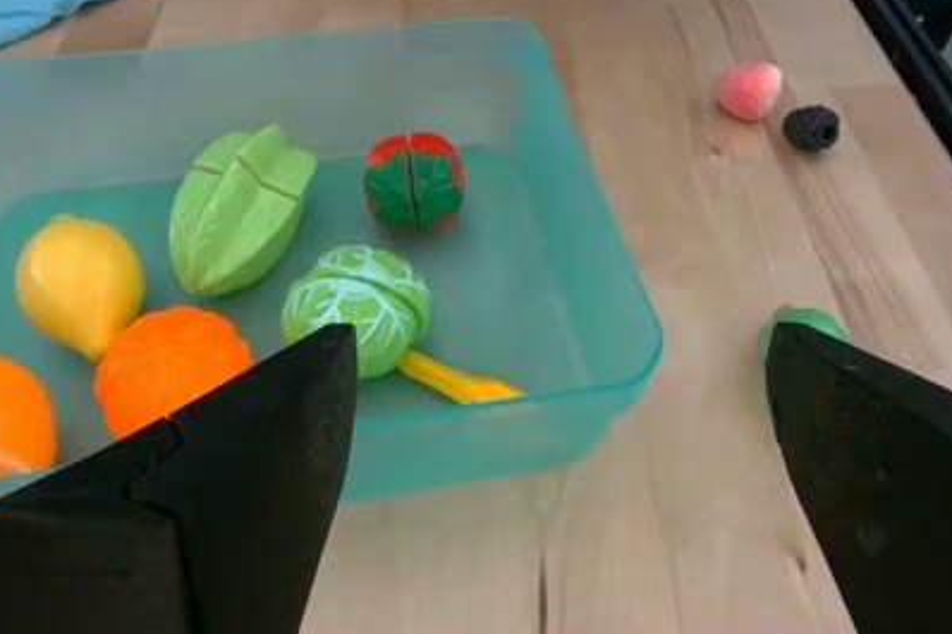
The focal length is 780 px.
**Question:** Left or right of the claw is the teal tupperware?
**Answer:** left

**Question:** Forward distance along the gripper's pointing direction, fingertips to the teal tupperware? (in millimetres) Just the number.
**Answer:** 229

